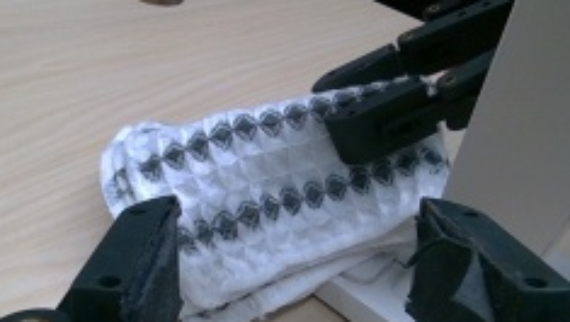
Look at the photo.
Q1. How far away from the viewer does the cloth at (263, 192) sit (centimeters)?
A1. Close to 20.9 cm.

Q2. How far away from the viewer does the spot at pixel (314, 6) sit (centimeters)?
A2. Close to 60.6 cm.

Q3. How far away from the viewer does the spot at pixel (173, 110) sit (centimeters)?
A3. Close to 35.3 cm.

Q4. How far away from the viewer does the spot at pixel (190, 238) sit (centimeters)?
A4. Close to 19.8 cm.

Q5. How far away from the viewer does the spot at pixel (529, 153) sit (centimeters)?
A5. Close to 15.4 cm.

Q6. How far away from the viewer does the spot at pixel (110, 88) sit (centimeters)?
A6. Close to 35.9 cm.

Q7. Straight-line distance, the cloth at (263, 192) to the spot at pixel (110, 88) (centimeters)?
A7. That's roughly 19.7 cm.

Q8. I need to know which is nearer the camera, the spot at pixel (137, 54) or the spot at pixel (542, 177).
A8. It's the spot at pixel (542, 177).

